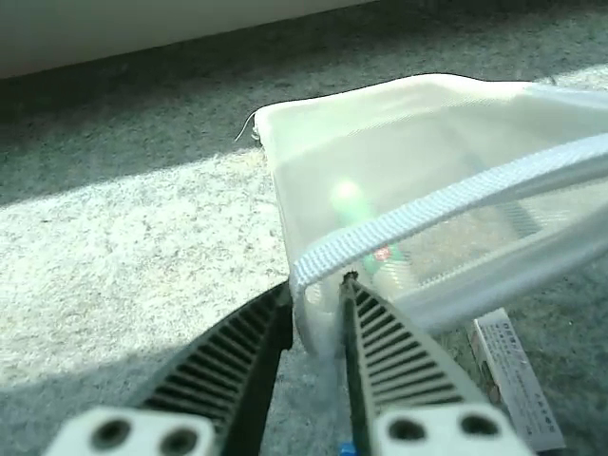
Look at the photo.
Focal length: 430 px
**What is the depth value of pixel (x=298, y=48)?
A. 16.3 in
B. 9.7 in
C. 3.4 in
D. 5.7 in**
A

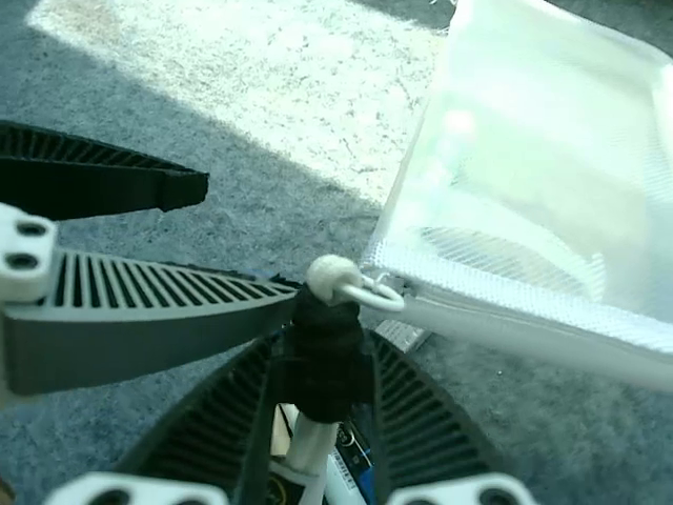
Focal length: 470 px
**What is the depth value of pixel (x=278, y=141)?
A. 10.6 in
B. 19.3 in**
A

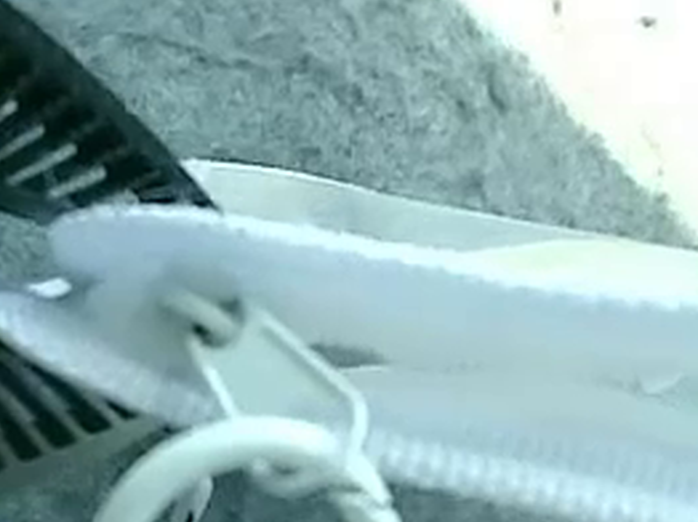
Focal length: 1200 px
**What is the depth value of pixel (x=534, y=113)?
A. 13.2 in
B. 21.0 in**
A

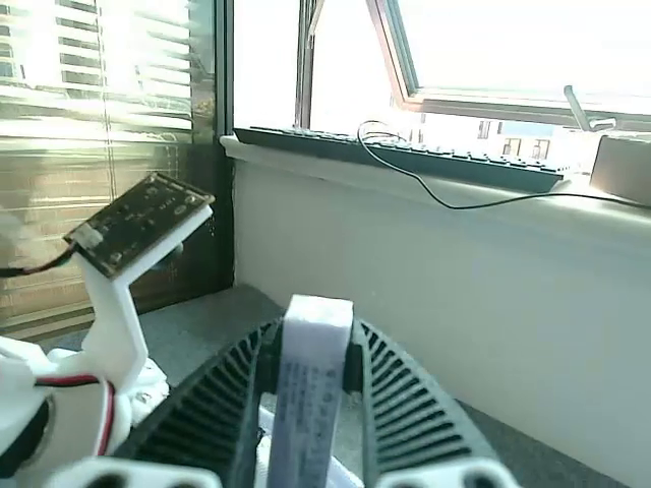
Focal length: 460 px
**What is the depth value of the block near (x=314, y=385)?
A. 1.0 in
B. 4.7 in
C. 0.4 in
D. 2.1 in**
B

